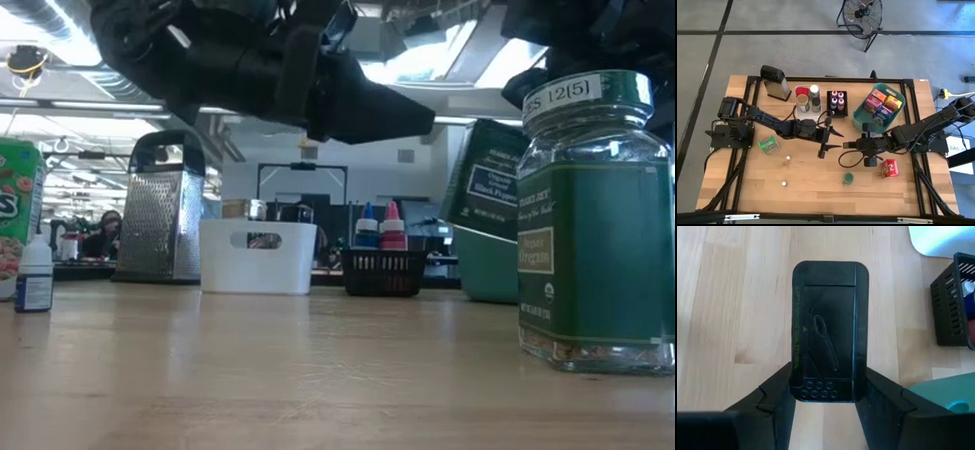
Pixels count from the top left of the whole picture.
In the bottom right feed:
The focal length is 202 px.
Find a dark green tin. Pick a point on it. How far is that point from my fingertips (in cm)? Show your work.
Where the fingertips would meet: at (826, 371), depth ≈ 10.9 cm
Dark green tin: at (827, 328), depth ≈ 8.0 cm
Forward = object depth − fingertip depth = 8.0 − 10.9 = -2.9 cm
Right of the fingertips ≈ -0.2 cm
Down from the fingertips ≈ -2.2 cm
Straight-line distance = √(forward² + right² + down²) = √((-2.9)² + (-0.2)² + (-2.2)²) = 3.6 cm
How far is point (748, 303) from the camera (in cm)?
21.7
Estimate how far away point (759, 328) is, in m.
0.214
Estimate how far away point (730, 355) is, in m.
0.202
